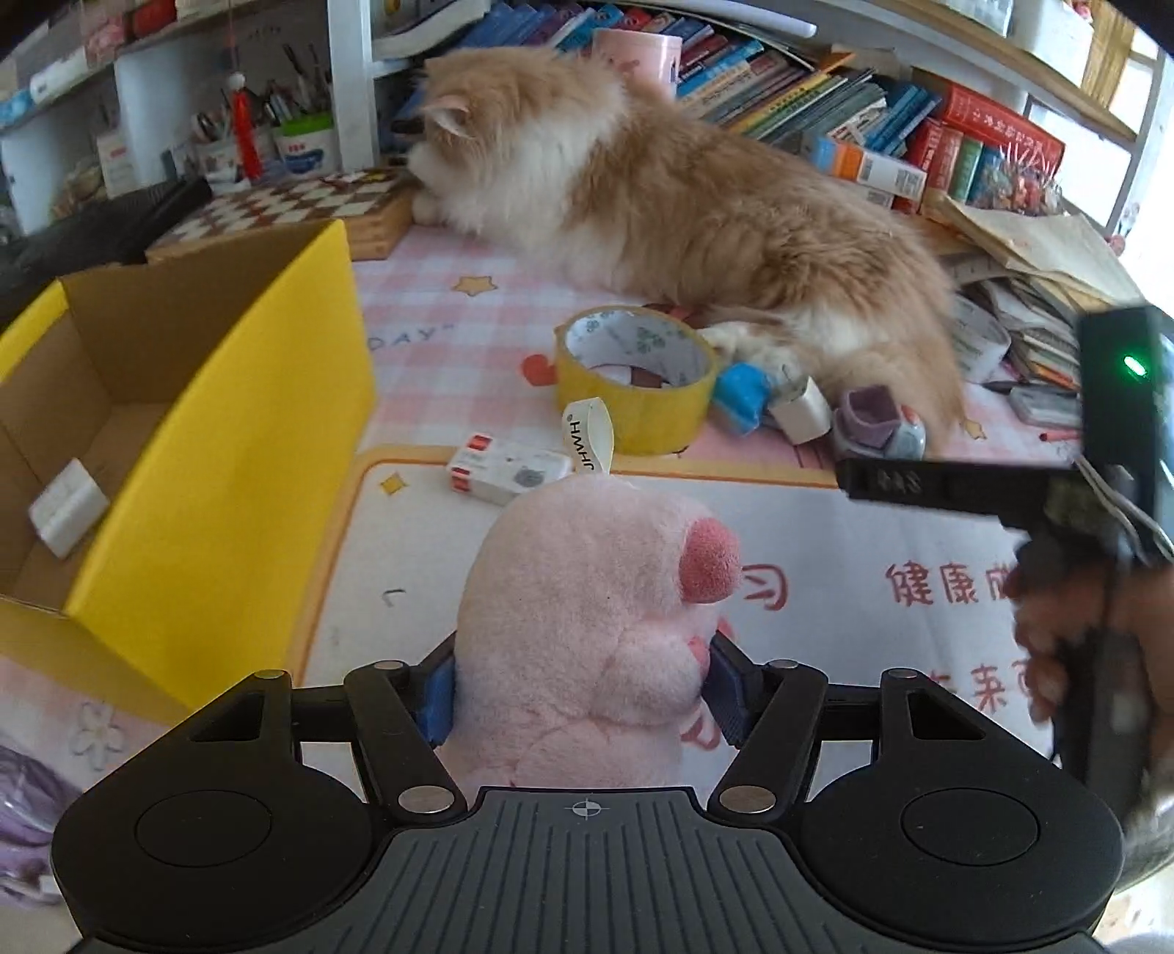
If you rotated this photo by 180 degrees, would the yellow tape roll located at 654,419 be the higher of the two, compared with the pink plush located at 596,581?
No.
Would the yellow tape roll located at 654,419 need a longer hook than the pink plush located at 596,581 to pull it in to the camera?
Yes.
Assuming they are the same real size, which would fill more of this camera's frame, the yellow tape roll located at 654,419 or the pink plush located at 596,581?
The pink plush.
